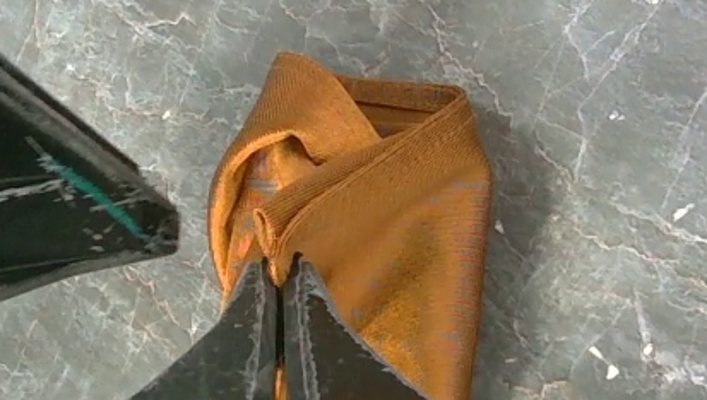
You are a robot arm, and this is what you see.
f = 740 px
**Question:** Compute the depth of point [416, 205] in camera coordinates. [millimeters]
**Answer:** ~183 mm.

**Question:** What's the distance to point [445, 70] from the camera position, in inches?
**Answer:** ~8.9 in.

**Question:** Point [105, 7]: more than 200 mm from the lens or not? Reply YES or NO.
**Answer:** YES.

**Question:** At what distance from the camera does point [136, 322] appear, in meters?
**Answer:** ~0.264 m.

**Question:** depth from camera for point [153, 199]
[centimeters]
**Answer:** ~18.0 cm.

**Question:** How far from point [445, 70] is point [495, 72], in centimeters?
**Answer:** ~1.5 cm.

